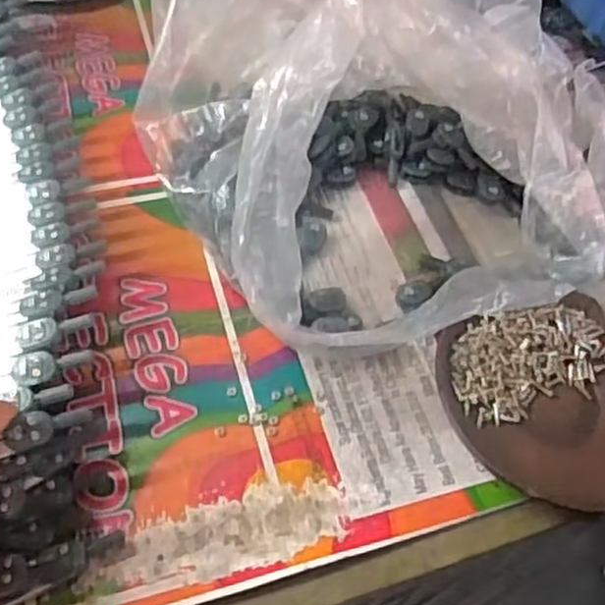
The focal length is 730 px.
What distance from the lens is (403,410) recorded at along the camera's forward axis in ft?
1.182

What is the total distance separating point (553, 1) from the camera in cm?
56.1

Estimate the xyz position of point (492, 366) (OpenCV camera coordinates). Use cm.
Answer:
(9.2, 3.0, 36.1)

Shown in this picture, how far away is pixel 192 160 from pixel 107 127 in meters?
0.082

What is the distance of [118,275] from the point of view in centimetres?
39.2

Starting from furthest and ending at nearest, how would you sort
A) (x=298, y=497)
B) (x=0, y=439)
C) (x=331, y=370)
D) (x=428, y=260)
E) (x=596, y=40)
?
(x=596, y=40) → (x=428, y=260) → (x=331, y=370) → (x=298, y=497) → (x=0, y=439)

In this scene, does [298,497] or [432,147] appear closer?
[298,497]

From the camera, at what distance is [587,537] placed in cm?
32.2

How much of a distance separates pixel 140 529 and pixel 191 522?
0.021m

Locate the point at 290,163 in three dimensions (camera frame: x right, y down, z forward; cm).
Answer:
(-0.6, -7.0, 36.0)

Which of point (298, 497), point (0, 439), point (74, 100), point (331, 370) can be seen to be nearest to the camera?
point (0, 439)

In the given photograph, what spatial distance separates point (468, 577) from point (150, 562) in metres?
0.130

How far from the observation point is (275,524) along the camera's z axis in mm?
322

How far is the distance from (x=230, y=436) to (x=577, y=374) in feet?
0.572

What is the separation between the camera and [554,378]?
1.208 feet

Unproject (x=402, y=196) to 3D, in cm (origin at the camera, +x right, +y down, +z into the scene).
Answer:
(6.0, -6.4, 43.9)

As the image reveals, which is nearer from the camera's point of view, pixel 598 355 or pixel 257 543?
pixel 257 543

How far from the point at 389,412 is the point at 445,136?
0.182 metres

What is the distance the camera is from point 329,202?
17.09 inches

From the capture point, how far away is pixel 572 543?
32.1 cm

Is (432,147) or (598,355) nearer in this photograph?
(598,355)

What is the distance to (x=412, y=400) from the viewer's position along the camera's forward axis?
363 millimetres

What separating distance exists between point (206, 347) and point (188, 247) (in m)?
0.062
